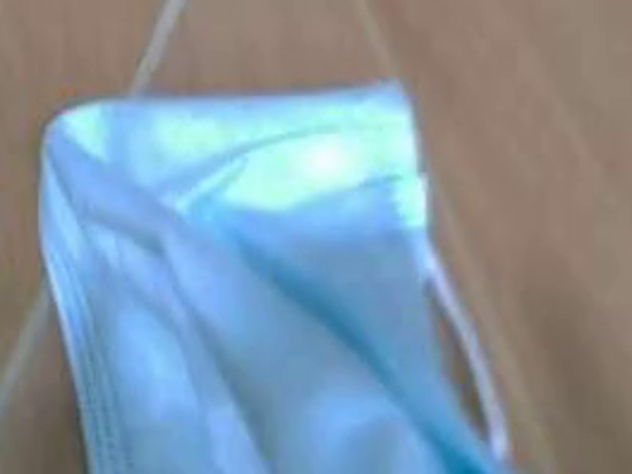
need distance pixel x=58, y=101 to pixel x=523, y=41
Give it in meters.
It's about 0.14 m.

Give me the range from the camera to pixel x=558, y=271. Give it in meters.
0.22 m from the camera.

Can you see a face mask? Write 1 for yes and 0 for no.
1

